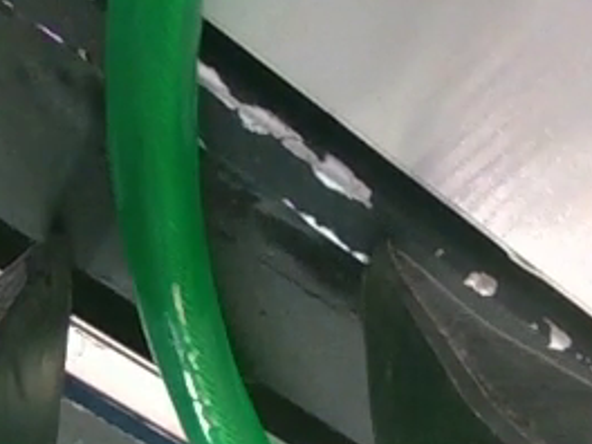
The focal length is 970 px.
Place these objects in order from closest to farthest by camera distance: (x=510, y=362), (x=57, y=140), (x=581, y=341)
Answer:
(x=510, y=362) < (x=57, y=140) < (x=581, y=341)

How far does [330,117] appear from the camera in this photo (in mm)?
140

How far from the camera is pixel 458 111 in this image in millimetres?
140

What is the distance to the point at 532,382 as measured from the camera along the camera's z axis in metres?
0.094

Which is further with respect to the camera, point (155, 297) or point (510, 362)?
point (155, 297)

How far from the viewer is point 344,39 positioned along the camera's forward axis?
0.132 meters

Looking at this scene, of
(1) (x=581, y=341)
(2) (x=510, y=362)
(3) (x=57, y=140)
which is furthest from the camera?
(1) (x=581, y=341)

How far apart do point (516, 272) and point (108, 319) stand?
0.216 ft

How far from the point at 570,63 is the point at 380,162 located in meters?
0.030

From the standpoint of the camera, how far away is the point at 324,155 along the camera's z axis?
143mm

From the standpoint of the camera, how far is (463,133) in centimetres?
14.2

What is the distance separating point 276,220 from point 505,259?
0.121 ft

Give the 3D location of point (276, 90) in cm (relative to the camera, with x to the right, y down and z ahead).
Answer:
(-0.3, -1.9, 13.7)

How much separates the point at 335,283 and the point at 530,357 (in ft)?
0.184

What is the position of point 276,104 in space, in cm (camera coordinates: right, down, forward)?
(-0.3, -1.7, 13.8)

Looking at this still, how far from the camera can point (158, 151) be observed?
130 millimetres

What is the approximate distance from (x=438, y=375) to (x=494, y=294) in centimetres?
6.1

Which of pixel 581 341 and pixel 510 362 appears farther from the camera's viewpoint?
pixel 581 341

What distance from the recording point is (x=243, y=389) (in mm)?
158

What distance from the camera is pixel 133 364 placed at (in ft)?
0.533

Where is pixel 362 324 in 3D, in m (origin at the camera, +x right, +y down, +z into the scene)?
(0.010, 0.015, 0.151)

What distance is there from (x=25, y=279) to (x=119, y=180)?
0.020 m
